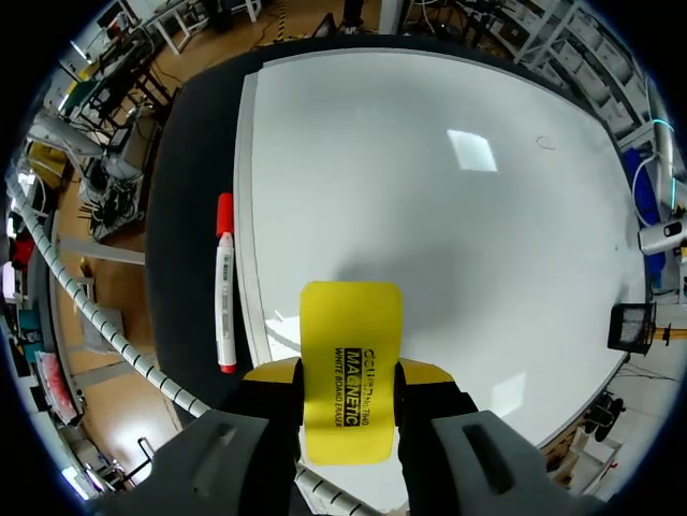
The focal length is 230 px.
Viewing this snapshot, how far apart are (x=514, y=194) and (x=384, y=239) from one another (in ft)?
0.499

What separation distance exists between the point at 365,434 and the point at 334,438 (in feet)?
0.050

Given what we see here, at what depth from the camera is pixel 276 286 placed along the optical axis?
16.7 cm

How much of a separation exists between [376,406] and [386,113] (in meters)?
0.235

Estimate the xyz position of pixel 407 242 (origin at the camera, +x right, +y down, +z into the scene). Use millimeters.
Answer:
(45, -16, 172)

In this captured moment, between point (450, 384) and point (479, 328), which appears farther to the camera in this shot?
point (479, 328)

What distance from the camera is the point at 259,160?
179 mm

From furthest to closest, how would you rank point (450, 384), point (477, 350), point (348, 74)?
point (348, 74)
point (477, 350)
point (450, 384)

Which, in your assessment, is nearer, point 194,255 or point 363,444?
point 363,444

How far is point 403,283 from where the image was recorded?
0.169 m

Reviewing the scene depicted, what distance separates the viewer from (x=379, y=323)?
9.7cm

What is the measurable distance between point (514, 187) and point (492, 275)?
10.1 centimetres

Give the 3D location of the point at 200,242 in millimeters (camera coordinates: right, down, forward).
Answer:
(-134, -19, 171)

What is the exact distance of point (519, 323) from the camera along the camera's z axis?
16.6cm

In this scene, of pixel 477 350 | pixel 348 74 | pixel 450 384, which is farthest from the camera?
pixel 348 74

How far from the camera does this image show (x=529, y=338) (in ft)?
0.540

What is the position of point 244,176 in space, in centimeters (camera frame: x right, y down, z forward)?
(-9.4, -7.7, 17.7)

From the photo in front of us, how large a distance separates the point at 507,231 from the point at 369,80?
0.215m

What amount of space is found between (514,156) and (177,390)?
44.2 cm

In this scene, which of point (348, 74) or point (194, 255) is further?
point (348, 74)

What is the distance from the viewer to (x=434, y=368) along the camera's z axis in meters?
0.088

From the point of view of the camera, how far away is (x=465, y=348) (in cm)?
16.4

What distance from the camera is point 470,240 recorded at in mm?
173
